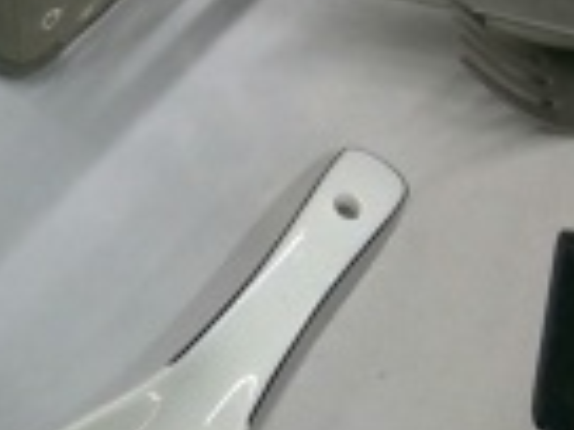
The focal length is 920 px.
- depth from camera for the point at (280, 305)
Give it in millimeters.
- Looks like 189 mm.
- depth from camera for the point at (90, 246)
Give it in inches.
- Close to 7.5 in.
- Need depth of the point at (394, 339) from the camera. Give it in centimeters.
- Its depth is about 19.8 cm.
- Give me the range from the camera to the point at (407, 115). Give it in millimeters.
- Roughly 222 mm from the viewpoint.
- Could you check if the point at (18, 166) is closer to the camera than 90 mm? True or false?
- false
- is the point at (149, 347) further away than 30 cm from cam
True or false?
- false
